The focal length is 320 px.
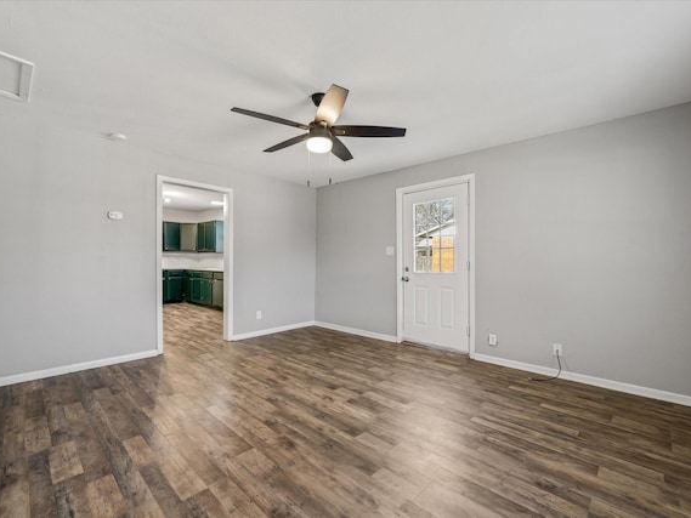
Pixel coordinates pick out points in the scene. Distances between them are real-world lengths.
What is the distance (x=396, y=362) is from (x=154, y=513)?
2.79m

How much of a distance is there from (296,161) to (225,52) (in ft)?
7.51

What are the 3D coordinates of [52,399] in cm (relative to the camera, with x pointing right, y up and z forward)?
(-250, -120, 265)

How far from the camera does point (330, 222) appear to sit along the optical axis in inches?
223

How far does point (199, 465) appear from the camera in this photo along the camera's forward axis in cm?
184

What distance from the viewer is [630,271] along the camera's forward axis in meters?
3.04

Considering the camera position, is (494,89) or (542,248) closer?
(494,89)

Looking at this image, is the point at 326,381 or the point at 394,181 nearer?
the point at 326,381

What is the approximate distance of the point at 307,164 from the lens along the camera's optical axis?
4.46 m

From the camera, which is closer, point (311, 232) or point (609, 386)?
point (609, 386)

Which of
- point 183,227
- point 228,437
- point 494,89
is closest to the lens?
point 228,437

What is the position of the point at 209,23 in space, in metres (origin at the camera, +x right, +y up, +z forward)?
(-0.78, 1.34, 1.80)

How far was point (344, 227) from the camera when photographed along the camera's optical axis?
5.46 meters

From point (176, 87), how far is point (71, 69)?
0.68m

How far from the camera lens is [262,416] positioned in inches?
96.1

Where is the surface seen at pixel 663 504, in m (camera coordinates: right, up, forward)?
(1.57, -1.22, 1.66)

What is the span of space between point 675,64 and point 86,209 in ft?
17.3

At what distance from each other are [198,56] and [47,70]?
1.19m

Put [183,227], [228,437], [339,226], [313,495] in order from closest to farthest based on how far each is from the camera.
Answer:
[313,495]
[228,437]
[339,226]
[183,227]

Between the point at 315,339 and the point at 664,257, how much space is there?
157 inches

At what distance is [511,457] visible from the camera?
199 centimetres

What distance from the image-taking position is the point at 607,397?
2.91 metres

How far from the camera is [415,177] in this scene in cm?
454
